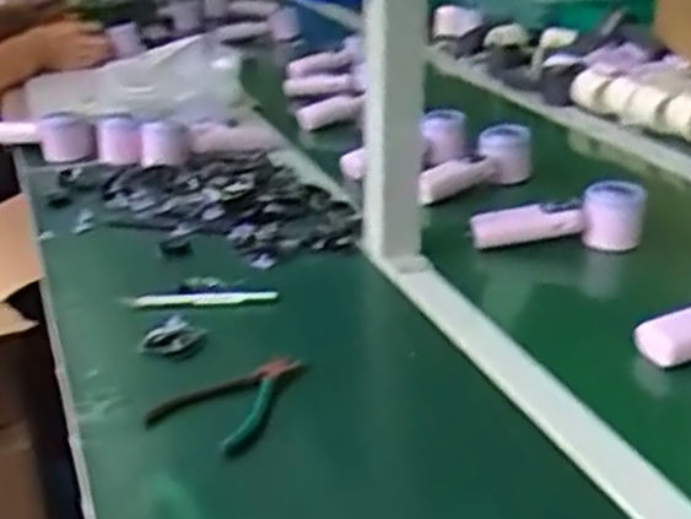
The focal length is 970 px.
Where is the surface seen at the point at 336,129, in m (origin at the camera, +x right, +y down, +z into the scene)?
(-0.013, -0.192, 1.433)

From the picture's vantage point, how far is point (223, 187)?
1.086 m

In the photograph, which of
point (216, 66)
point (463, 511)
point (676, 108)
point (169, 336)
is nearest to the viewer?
point (463, 511)

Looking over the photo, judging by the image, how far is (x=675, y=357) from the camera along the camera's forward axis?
742 millimetres

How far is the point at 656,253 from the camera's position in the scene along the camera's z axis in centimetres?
114.1

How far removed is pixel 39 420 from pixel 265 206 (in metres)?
0.482

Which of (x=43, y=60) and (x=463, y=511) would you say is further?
(x=43, y=60)

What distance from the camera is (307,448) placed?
684 mm

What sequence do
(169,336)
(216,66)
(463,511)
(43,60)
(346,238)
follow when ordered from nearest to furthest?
(463,511)
(169,336)
(346,238)
(216,66)
(43,60)

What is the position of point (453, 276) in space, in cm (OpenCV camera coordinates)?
(11.2, 1.8, 100.8)

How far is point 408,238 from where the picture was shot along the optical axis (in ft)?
3.067

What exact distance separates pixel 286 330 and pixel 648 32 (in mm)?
1079

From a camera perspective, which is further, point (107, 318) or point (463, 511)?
point (107, 318)

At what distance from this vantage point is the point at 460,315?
0.833 m

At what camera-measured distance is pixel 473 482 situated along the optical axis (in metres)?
0.670

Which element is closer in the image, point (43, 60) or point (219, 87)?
point (219, 87)

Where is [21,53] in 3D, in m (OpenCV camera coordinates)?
(-0.562, -0.357, 1.689)

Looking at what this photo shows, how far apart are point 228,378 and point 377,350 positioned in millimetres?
120

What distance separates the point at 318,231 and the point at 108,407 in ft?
1.058

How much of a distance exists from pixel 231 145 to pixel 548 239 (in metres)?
0.454

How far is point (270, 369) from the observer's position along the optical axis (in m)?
0.731

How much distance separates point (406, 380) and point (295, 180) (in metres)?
0.421

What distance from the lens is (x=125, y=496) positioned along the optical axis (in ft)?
2.035
